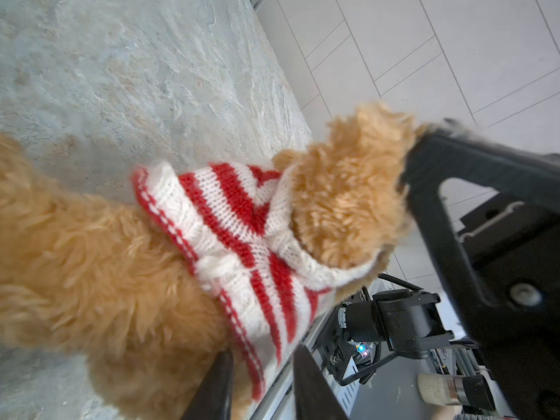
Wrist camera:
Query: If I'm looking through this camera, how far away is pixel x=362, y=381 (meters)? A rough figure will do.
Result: 0.42 m
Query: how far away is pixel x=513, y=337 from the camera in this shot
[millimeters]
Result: 93 mm
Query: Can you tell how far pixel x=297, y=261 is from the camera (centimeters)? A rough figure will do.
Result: 9 cm
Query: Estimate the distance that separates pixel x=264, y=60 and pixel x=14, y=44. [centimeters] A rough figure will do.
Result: 48 cm
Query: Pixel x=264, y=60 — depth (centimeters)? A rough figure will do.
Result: 60 cm
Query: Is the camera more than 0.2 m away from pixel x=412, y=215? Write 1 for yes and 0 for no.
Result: 0
